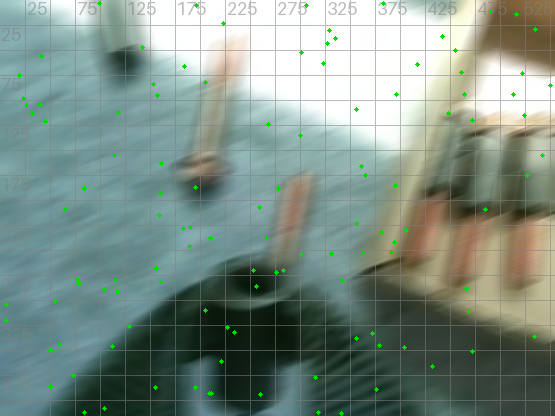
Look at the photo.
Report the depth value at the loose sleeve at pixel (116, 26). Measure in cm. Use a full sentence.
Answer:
The camera is 22.3 cm from the loose sleeve at pixel (116, 26).
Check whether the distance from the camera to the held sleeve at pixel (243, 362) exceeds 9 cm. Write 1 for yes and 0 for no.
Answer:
1
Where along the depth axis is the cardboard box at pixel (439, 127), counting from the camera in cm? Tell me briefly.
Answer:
Its depth is about 18.0 cm.
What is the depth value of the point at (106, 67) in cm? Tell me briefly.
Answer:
23.4 cm.
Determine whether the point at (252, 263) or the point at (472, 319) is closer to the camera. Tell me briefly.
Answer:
The point at (252, 263) is the nearer one.
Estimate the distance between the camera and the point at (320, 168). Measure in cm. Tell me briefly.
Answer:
That's 22.8 cm.
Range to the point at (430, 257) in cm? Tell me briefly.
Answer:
It's about 21.9 cm away.
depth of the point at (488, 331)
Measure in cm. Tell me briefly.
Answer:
Estimated at 19.3 cm.
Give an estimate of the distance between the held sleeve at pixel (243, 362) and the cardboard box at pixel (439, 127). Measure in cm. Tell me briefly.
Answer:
Around 11.2 cm.
